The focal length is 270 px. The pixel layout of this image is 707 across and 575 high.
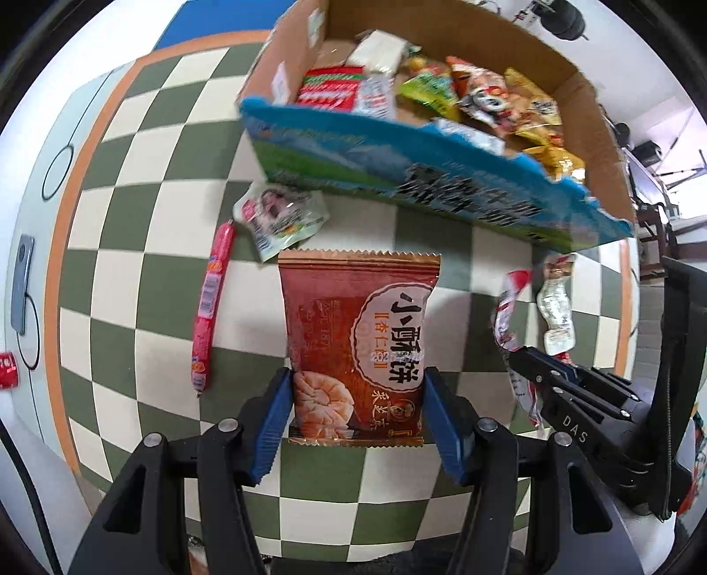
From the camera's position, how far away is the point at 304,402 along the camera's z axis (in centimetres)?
10.6

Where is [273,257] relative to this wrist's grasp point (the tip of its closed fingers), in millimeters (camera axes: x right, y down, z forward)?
(-70, -71, 90)

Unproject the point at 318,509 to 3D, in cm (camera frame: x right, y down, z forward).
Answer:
(-3.8, 21.6, 21.7)

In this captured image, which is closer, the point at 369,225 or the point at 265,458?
the point at 265,458

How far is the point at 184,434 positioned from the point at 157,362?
76 millimetres

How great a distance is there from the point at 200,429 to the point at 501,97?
0.466 meters

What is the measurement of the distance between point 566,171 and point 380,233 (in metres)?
0.215

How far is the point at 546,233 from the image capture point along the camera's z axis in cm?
20.9

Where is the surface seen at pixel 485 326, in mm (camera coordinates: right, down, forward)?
(126, 25, 242)

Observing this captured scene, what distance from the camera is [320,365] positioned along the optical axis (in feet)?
0.342

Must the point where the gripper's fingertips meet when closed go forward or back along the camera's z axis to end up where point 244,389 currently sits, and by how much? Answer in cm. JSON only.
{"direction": "forward", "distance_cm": 8.4}

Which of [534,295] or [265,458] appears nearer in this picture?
[265,458]

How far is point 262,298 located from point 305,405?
134 millimetres

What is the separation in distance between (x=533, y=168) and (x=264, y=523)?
39.0cm

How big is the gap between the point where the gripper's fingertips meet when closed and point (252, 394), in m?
0.132

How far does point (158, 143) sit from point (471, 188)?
1.053 ft

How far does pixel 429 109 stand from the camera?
0.752 feet

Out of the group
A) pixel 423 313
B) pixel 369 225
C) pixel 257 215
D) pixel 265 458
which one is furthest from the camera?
pixel 369 225

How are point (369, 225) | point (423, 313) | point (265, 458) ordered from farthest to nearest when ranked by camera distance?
1. point (369, 225)
2. point (423, 313)
3. point (265, 458)

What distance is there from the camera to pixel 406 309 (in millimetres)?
102

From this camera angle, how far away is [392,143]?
135 millimetres

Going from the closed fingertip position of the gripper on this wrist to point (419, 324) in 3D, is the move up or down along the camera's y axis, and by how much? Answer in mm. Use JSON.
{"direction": "up", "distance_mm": 25}

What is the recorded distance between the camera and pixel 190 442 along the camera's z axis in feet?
0.222

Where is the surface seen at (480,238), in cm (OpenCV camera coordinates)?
(12.3, -6.1, 24.4)

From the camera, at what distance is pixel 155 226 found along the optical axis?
0.679ft

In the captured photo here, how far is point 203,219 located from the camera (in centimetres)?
21.4
